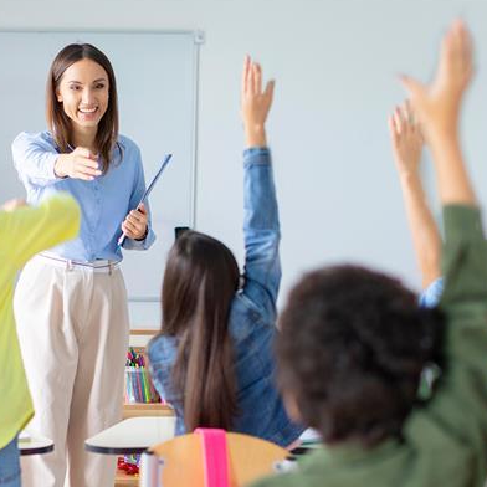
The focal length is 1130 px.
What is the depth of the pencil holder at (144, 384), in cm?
443.4
